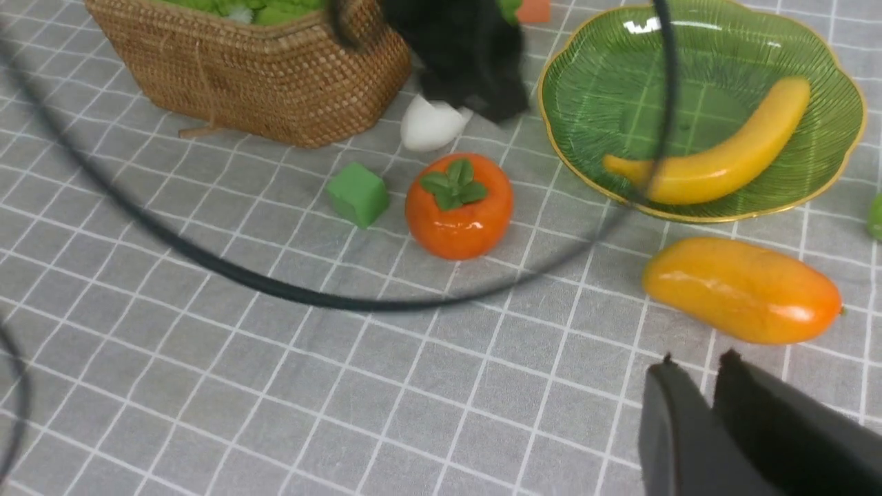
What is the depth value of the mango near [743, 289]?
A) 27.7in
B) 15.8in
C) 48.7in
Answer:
B)
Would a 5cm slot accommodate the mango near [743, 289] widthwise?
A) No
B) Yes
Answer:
A)
